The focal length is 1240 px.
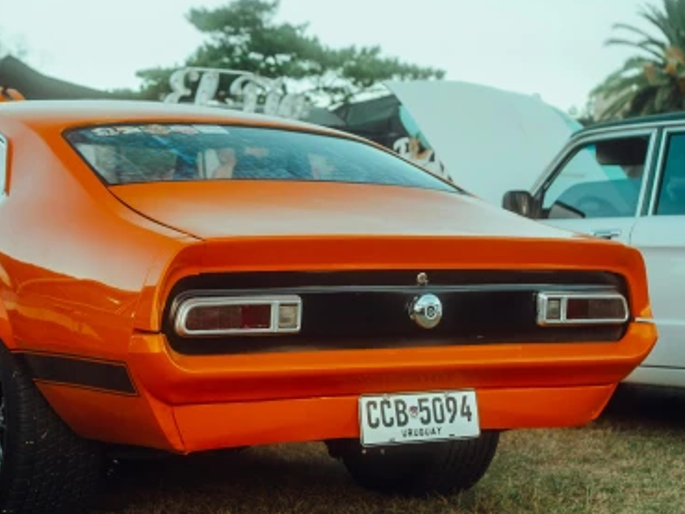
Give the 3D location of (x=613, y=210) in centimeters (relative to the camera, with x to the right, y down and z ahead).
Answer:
(133, -23, 629)

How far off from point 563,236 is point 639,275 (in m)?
0.29

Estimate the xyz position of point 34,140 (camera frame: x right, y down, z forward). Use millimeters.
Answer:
(-972, -370, 3851)

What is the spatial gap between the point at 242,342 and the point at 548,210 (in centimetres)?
369

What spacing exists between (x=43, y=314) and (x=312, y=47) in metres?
38.7

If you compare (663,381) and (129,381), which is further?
(663,381)

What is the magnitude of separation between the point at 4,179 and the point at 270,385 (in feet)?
4.19

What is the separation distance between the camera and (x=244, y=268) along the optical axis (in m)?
3.08

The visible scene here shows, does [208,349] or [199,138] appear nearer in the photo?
[208,349]

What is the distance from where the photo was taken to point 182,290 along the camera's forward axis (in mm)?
3053

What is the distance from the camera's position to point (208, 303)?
3.05 meters

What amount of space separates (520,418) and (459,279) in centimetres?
47

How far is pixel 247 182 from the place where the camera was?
3739mm

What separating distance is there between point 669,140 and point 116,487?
3.19 m

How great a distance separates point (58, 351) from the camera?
3319mm

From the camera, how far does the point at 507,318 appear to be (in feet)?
11.7

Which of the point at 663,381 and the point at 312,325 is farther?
the point at 663,381

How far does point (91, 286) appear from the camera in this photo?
3.21 m

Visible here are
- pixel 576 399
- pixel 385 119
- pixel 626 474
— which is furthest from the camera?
pixel 385 119

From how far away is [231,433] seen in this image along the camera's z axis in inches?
124

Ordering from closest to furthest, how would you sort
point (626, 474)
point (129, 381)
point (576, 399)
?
point (129, 381) → point (576, 399) → point (626, 474)

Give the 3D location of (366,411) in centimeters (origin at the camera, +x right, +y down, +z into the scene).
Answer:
(6, 41, 330)

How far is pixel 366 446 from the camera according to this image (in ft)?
10.8
